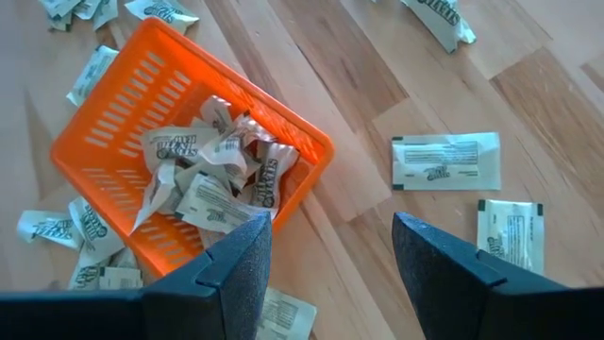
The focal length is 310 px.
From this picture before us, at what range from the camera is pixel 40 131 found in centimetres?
27.9

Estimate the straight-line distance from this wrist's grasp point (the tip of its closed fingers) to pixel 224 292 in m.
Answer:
0.056

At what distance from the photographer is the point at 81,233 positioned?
240 mm

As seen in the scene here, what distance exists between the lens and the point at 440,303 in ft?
0.249

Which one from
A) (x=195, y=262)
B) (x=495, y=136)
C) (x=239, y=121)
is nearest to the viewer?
(x=195, y=262)

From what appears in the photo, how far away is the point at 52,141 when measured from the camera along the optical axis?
274 mm

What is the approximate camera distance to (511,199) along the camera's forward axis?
0.585ft

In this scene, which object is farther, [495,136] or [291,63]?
[291,63]

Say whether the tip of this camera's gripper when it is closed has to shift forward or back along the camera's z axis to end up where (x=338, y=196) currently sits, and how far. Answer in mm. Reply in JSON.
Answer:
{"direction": "forward", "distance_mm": 95}

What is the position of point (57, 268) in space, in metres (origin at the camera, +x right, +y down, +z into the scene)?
(-0.206, 0.080, 0.251)

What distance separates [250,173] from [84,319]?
170 millimetres

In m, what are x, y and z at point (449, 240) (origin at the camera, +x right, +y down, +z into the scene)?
(0.038, 0.018, 0.081)

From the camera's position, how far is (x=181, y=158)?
207 mm

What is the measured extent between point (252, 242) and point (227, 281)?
1.9cm

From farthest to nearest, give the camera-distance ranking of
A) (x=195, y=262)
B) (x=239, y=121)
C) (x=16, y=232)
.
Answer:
(x=16, y=232)
(x=239, y=121)
(x=195, y=262)

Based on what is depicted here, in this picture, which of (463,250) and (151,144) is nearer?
(463,250)

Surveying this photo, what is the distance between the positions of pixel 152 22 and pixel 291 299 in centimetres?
19.9

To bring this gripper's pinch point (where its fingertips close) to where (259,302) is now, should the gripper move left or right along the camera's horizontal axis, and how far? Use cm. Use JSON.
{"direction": "left", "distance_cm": 2.4}

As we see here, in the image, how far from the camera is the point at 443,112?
0.195 metres

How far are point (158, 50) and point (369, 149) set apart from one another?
157 mm

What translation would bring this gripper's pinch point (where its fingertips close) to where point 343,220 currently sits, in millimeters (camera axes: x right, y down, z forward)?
(14, 14, 91)

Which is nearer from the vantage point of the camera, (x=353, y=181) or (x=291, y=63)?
(x=353, y=181)

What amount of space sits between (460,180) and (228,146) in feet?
0.467

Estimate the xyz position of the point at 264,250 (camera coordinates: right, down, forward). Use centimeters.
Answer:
(-1.3, 2.4, 9.2)

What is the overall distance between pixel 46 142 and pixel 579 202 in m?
0.405

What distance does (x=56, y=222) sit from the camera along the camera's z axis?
0.837 feet

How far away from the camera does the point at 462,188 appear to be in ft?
0.608
